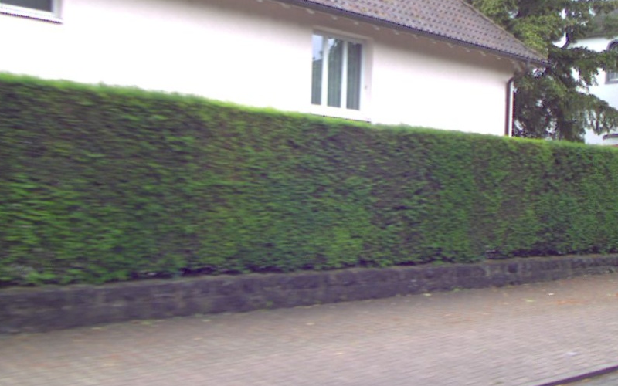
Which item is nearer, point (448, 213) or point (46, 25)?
point (448, 213)

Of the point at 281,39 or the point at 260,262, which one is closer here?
the point at 260,262

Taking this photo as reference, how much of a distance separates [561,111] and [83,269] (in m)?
26.1

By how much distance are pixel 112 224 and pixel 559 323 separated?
182 inches

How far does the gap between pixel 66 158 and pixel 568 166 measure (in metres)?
8.22

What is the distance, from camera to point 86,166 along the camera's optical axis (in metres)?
7.16

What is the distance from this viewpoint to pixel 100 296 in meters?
7.13

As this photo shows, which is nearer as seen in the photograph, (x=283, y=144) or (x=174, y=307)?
(x=174, y=307)

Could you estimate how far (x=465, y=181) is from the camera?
10619 mm

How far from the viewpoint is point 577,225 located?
40.6 feet

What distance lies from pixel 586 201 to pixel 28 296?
915 centimetres

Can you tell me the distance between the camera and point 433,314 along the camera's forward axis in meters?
8.22

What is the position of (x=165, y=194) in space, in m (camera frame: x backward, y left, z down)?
(-7.70, 1.43, 0.01)

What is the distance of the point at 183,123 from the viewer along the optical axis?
25.9 ft

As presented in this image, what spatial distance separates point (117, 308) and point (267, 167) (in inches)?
87.6

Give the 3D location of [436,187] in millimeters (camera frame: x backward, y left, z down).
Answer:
(-10303, -1718, -66)

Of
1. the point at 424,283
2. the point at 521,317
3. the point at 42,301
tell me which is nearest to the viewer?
the point at 42,301

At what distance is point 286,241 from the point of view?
8.65m

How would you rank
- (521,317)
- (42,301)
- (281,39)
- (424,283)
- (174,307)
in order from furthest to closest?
(281,39) > (424,283) > (521,317) > (174,307) > (42,301)

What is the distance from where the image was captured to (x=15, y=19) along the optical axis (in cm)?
1233

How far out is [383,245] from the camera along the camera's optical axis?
963cm

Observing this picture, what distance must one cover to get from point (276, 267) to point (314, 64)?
8794 mm

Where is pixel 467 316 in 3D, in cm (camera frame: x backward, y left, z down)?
(-826, -172, 128)
